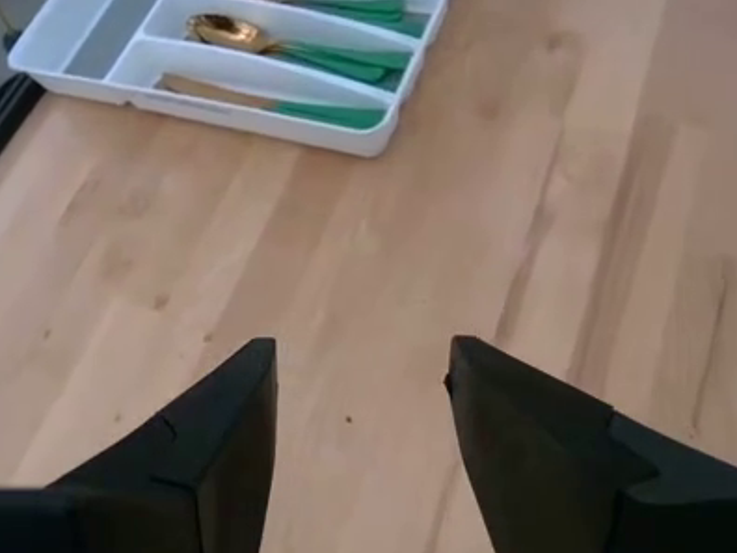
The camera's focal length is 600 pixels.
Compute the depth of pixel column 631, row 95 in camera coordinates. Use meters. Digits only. 0.47
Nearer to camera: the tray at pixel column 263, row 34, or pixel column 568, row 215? pixel column 568, row 215
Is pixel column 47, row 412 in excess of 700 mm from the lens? No.
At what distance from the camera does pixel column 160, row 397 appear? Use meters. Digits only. 0.41
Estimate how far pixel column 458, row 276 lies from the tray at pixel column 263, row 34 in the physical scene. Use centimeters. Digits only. 28
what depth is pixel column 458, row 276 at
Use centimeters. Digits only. 42
